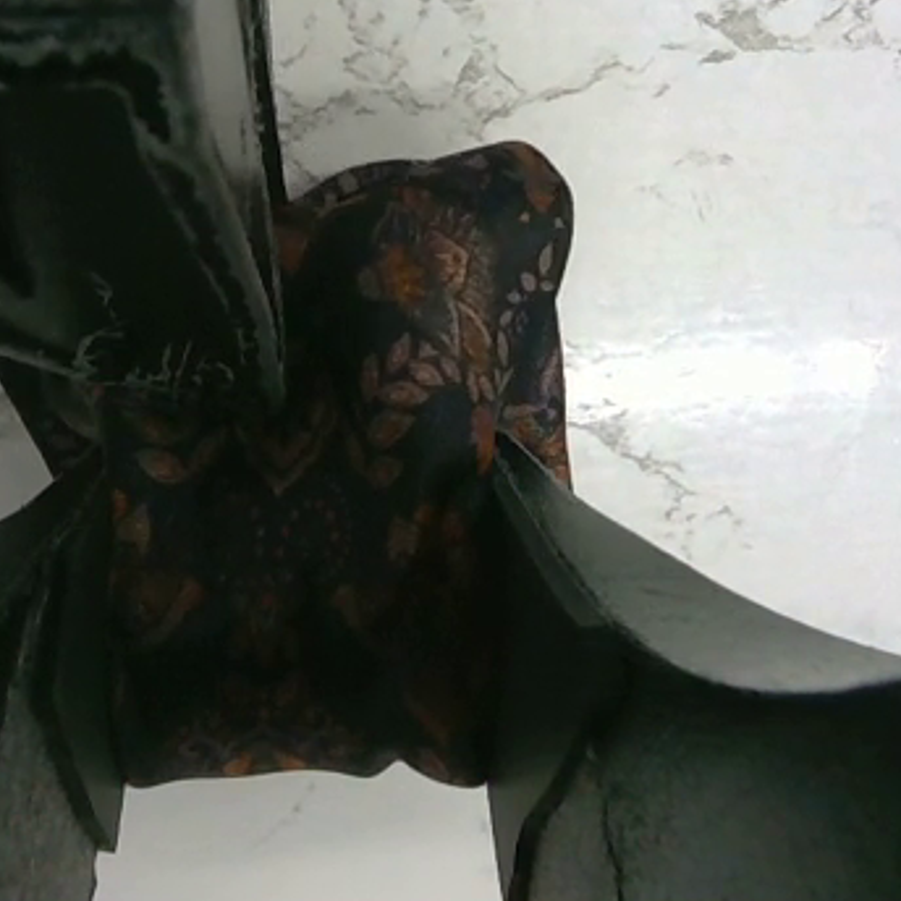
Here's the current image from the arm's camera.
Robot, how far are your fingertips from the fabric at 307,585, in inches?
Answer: 1.6
